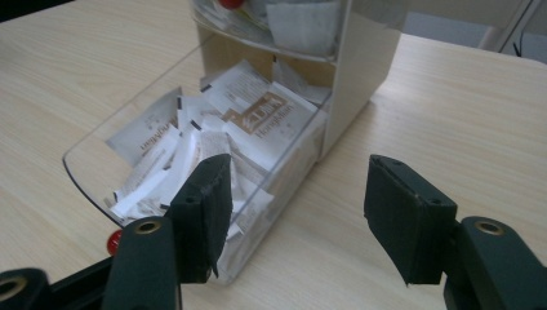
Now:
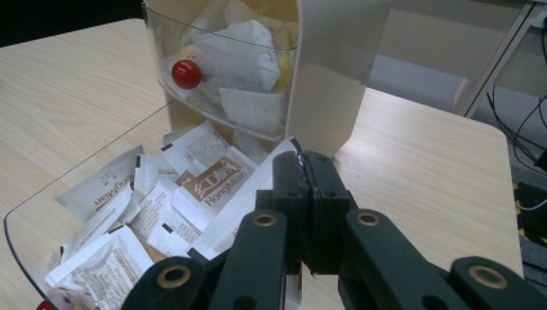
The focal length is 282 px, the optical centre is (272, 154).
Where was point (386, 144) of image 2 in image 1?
[423, 84]
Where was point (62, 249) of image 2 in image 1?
[115, 195]
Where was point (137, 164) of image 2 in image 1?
[178, 106]
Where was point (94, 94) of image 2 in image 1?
[116, 56]
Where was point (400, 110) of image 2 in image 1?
[433, 52]
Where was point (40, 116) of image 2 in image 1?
[68, 80]
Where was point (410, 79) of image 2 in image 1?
[428, 35]
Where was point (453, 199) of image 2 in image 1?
[501, 133]
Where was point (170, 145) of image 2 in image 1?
[209, 86]
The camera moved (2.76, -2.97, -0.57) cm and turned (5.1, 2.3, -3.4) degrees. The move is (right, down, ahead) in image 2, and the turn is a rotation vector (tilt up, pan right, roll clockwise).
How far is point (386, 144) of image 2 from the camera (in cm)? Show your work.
Match in image 1: (423, 84)
Lens distortion: small
Without the rotation = (423, 84) rotated by (-5.1, -2.3, 3.4) degrees = (409, 120)
Shift in y = 120 − 144 = -24 px
Pixels from centre = 120 − 154 = -34 px
Depth = (focal length × move down − pixels from centre × move ahead) / shift = (282 × (-2.97) − (-34) × (-0.57)) / (-24) = (-837.54 − 19.38) / (-24) = -856.92 / (-24) = 35.7 cm
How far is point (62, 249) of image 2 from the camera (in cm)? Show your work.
Match in image 1: (115, 195)
Lens distortion: small
Without the rotation = (115, 195) rotated by (-5.1, -2.3, 3.4) degrees = (94, 212)
Shift in y = 212 − 249 = -37 px
Pixels from centre = 212 − 154 = 58 px
Depth = (focal length × move down − pixels from centre × move ahead) / shift = (282 × (-2.97) − 58 × (-0.57)) / (-37) = (-837.54 − (-33.06)) / (-37) = -804.48 / (-37) = 21.7 cm
